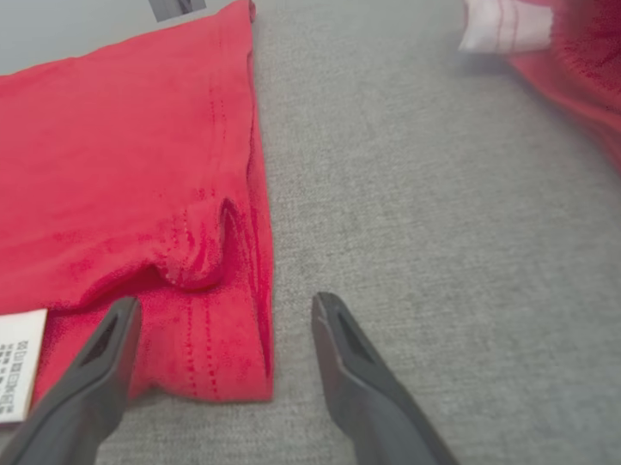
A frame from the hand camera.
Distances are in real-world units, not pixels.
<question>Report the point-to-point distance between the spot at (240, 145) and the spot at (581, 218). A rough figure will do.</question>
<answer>4 inches</answer>
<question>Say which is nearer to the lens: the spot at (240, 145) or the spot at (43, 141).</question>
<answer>The spot at (240, 145)</answer>
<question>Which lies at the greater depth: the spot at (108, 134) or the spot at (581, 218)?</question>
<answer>The spot at (108, 134)</answer>
